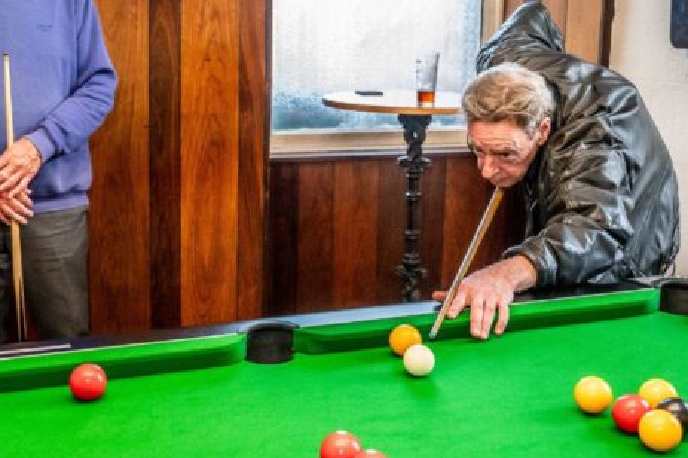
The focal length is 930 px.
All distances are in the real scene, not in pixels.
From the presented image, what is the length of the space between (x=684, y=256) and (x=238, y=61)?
1711mm

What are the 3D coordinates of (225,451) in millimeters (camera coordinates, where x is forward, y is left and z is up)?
(1208, 153, -284)

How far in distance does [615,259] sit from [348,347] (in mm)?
720

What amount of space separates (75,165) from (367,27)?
1743 mm

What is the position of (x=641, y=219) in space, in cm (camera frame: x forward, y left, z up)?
(239, -74, 3)

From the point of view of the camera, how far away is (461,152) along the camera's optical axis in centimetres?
391

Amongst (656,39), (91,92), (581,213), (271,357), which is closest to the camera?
(271,357)

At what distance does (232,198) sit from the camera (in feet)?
10.5

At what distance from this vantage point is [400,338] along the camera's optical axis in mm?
1567

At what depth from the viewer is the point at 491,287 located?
1.75 m

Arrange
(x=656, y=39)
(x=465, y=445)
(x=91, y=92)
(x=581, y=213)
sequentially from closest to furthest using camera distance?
(x=465, y=445)
(x=581, y=213)
(x=91, y=92)
(x=656, y=39)

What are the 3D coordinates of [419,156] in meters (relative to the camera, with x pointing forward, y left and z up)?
(3.39, -0.27, 0.26)

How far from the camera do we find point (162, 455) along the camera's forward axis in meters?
1.19

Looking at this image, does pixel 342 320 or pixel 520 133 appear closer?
pixel 342 320

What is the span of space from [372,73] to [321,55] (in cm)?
25

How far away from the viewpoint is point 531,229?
7.94 ft

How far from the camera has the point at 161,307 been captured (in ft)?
10.4

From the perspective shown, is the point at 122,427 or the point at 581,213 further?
the point at 581,213

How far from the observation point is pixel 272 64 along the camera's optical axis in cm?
352

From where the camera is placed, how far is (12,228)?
2297 mm

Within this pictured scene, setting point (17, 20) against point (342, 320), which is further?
point (17, 20)

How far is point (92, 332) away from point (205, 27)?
42.2 inches

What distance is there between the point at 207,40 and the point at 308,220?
0.90m
